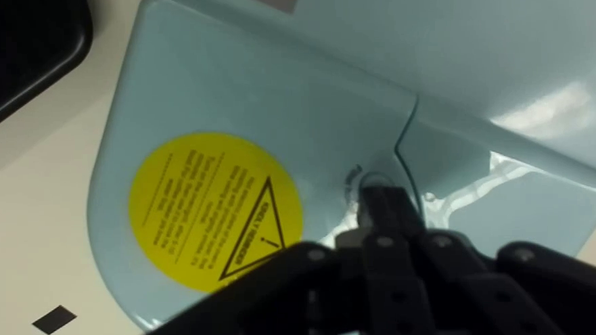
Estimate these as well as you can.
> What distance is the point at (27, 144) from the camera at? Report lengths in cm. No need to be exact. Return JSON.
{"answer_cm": 39}
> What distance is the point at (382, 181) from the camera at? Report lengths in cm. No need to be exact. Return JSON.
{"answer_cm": 17}
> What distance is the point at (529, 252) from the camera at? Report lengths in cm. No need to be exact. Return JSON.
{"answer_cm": 12}
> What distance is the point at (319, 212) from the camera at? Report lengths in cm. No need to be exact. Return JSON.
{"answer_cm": 18}
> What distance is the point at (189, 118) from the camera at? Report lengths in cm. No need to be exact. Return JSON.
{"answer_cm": 17}
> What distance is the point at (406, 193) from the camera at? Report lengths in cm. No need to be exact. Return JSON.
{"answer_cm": 16}
